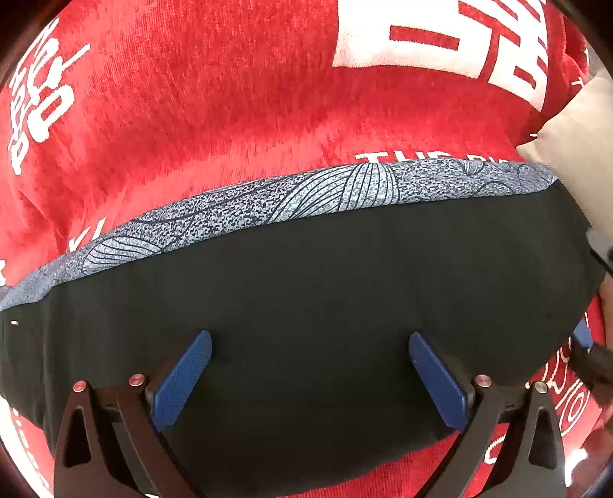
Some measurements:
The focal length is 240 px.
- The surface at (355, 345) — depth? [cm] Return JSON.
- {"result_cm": 10.3}
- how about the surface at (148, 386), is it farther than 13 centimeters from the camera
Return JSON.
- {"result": false}
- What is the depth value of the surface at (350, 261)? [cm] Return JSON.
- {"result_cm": 11.8}
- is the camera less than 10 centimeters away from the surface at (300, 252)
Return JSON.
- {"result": false}
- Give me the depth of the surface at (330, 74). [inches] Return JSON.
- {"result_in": 5.6}
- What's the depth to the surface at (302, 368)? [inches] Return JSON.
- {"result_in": 4.0}
